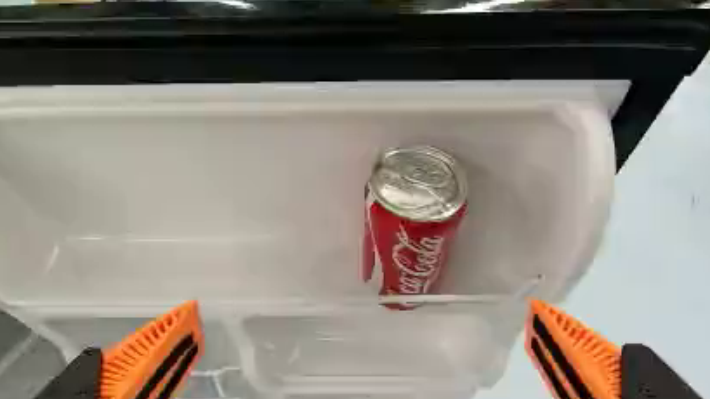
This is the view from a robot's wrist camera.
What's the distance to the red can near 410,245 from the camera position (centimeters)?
21.9 centimeters, roughly.
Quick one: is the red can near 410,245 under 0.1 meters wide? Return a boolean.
True
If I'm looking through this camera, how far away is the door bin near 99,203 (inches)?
It's 11.1 inches away.
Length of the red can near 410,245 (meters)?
close to 0.089 meters
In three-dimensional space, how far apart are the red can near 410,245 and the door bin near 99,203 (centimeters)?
~21.6 centimeters
